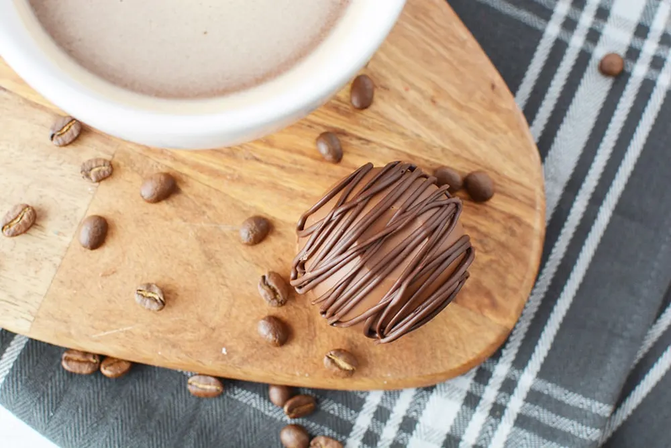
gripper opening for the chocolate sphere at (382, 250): 0.05 metres
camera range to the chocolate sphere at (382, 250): 0.30 metres
